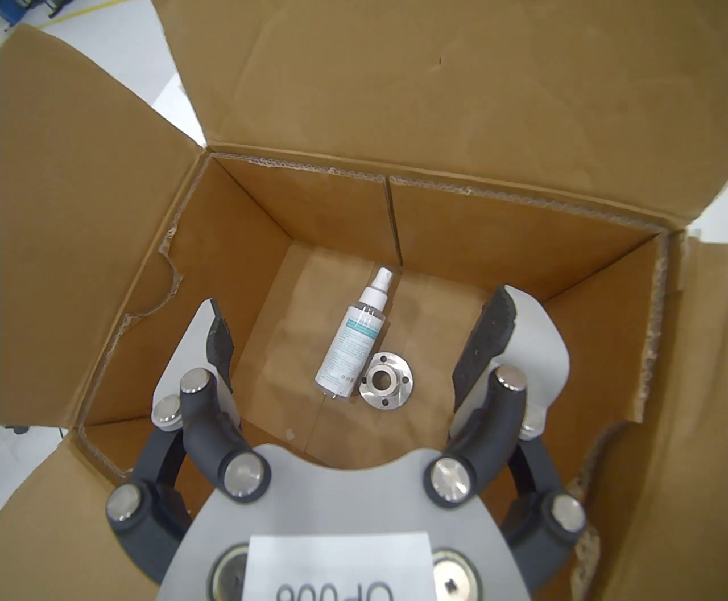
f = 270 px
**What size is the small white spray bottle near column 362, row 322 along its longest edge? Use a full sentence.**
End to end, the small white spray bottle near column 362, row 322 spans about 13.9 centimeters.

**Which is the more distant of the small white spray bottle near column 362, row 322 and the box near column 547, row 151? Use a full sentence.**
Measured from the camera, the farther of the small white spray bottle near column 362, row 322 and the box near column 547, row 151 is the small white spray bottle.

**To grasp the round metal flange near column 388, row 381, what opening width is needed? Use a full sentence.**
A gripper closing on the round metal flange near column 388, row 381 needs an opening of about 5.0 centimeters.

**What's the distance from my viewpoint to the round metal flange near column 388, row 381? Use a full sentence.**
The round metal flange near column 388, row 381 is at a depth of 27.0 centimeters.

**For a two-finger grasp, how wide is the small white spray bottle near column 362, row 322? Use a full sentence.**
The physical width of the small white spray bottle near column 362, row 322 comes out to 3.7 centimeters.

